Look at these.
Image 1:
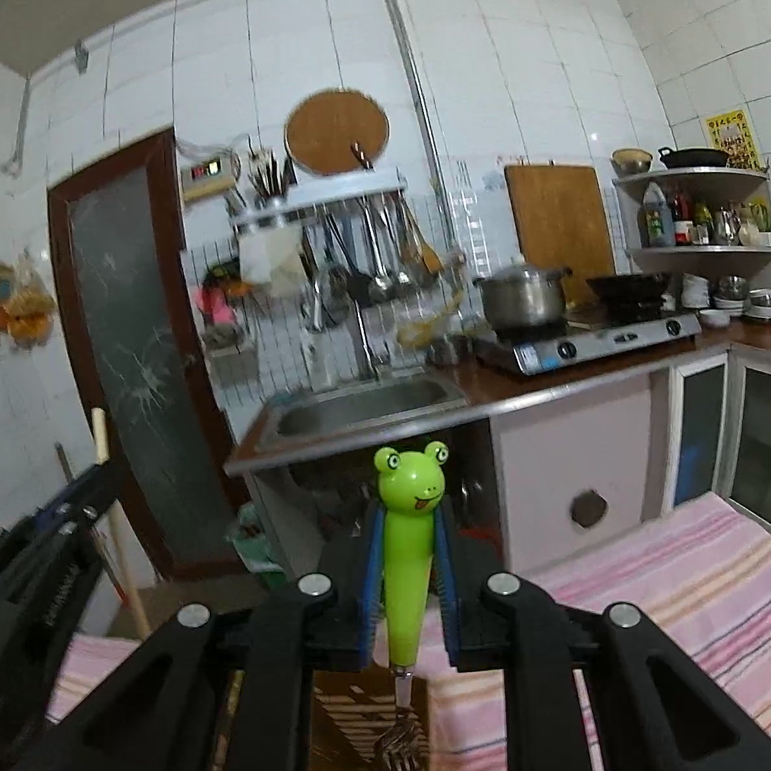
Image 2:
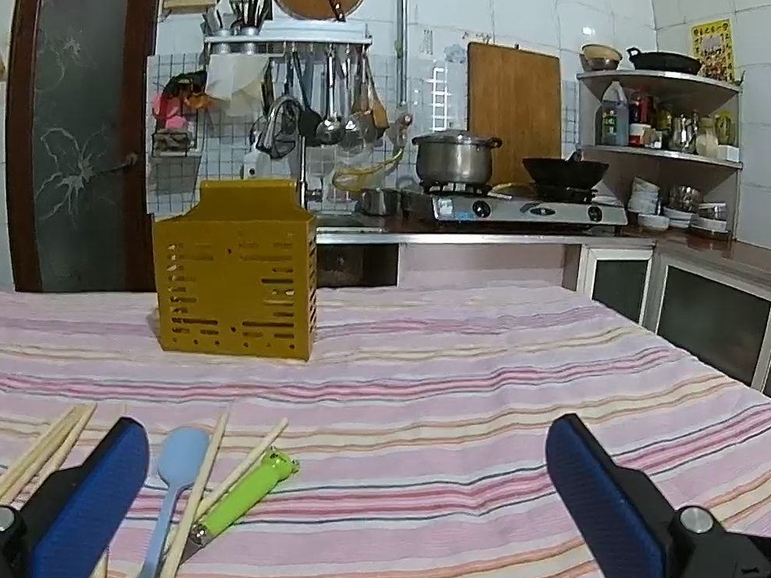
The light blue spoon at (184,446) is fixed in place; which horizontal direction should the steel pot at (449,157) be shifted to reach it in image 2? left
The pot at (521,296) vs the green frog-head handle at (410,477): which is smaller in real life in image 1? green frog-head handle
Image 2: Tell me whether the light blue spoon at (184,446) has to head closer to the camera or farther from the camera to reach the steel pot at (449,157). farther
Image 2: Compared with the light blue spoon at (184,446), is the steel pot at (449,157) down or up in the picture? up
